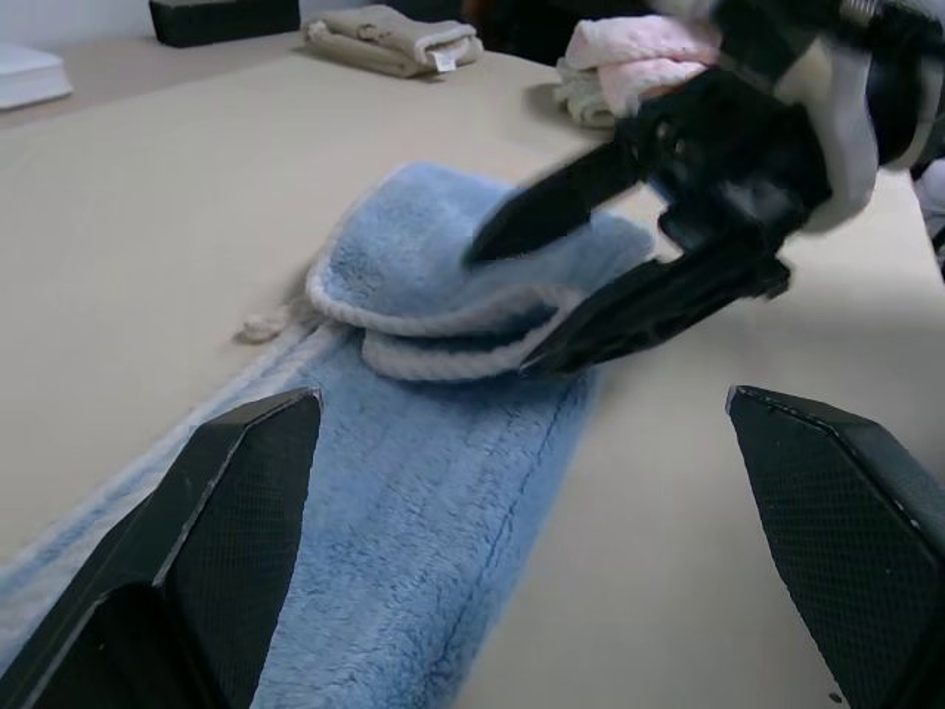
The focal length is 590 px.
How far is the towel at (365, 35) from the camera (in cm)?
62.3
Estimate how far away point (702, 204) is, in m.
0.198
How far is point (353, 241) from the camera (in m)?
0.247
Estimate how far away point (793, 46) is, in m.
0.167
